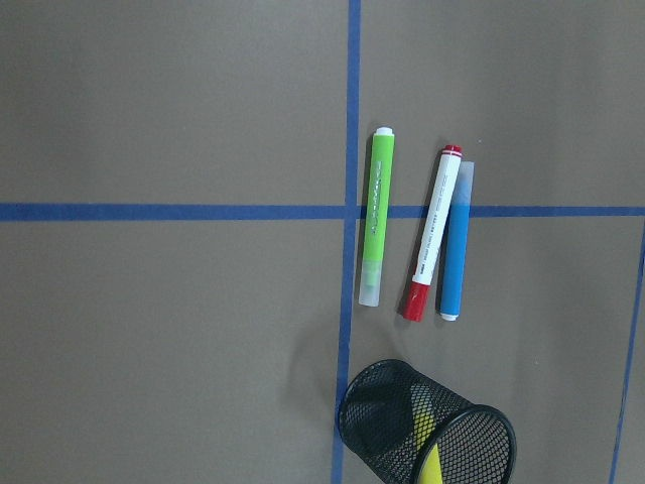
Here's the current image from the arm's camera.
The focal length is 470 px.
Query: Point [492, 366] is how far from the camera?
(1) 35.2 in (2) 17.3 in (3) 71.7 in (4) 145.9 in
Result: 2
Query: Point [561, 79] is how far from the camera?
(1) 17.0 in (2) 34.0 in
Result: 1
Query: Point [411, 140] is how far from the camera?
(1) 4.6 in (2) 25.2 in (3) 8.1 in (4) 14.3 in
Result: 4
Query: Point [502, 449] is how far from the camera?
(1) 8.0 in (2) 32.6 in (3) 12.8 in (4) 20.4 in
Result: 3
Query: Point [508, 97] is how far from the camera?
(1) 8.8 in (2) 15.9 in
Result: 2
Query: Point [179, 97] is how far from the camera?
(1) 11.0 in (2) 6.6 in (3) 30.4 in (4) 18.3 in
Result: 1
